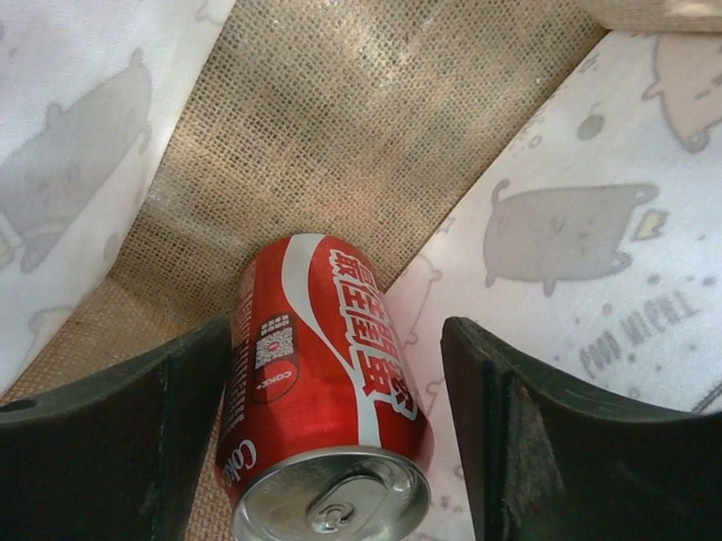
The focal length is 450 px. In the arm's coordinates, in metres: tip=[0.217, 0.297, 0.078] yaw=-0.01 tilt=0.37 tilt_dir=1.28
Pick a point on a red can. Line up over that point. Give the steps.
Red can: at (322, 378)
Where the gripper would land: (337, 324)
Offset right in the image ≈ -0.007 m
Offset up in the image ≈ 0.008 m (measured in the arm's xy plane; from this camera angle, the point appears below the landing spot)
Image right, in the arm's axes = (cos(yaw), sin(yaw)) = (cos(-0.01), sin(-0.01)) = (1.000, -0.010)
Image up, in the arm's axes = (-sin(yaw), cos(yaw)) = (0.010, 1.000)
Move = offset right × image right + offset up × image up = -0.007 × (1.000, -0.010) + 0.008 × (0.010, 1.000) = (-0.007, 0.008) m
New position = tip + move = (0.217, 0.297) + (-0.007, 0.008) = (0.210, 0.305) m
Distance to move = √((-0.007)² + 0.008²) = 0.011 m
Lined up already (within 0.02 m)? 0.011 < 0.02, so yes
